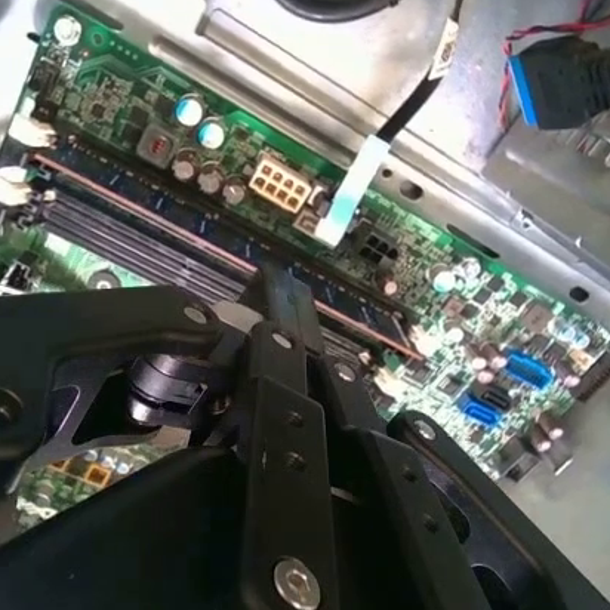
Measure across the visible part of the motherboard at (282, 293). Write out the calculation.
True size ≈ 23.8 cm
Opposite edges: (4, 152), (564, 437)
Size in the image = √((564 − 4)² + (437 − 152)²) = 628 px
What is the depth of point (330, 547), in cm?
6.9
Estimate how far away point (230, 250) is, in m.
0.18
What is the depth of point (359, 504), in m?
0.09
